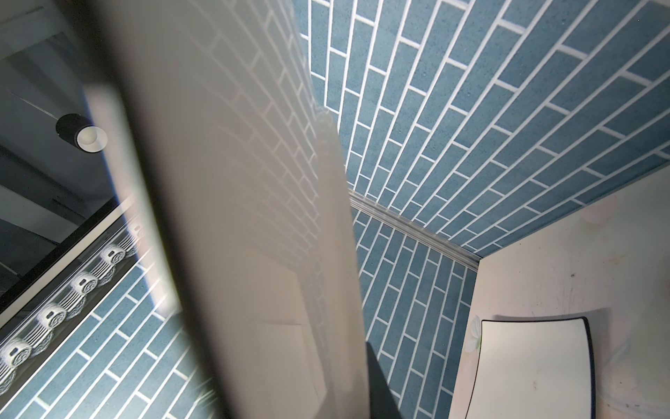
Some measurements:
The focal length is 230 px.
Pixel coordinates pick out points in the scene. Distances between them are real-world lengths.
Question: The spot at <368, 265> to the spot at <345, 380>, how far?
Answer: About 63.4 centimetres

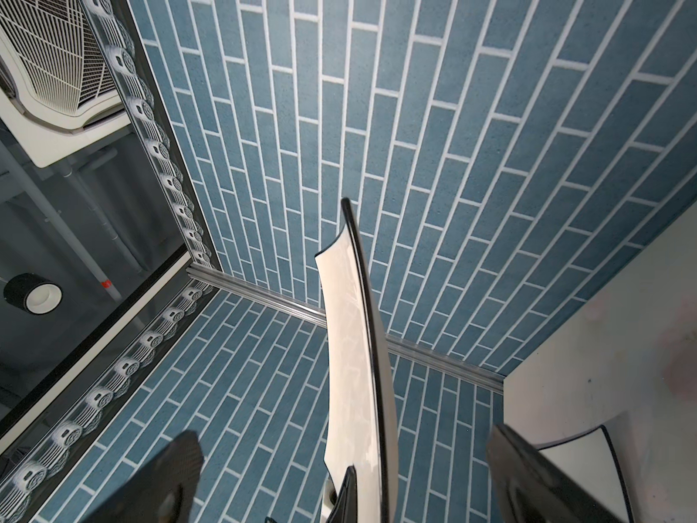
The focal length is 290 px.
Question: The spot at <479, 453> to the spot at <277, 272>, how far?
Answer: About 64.1 centimetres

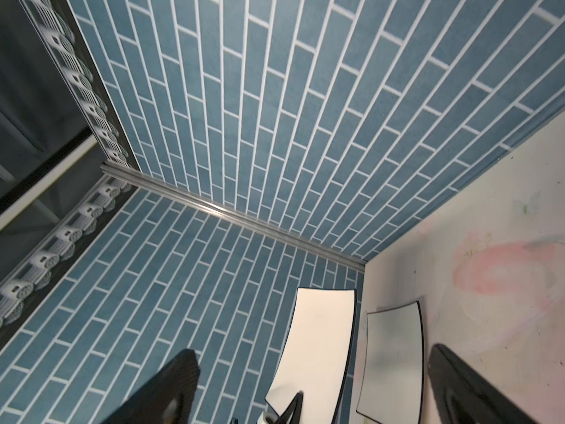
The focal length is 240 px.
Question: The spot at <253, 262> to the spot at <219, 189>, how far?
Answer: About 25.3 centimetres

